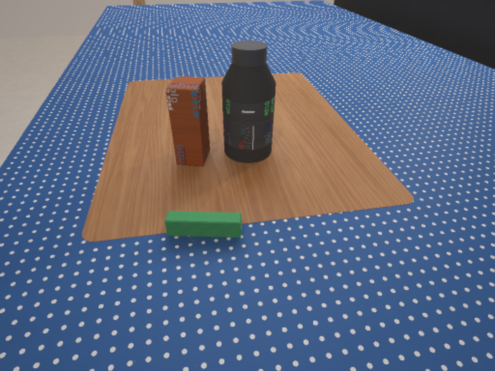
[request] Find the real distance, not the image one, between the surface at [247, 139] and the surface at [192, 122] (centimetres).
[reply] around 5 cm
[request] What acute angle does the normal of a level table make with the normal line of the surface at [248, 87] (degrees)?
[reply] around 62 deg
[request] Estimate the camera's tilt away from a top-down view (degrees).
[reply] around 52 deg
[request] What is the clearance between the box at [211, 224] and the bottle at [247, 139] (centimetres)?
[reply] around 9 cm
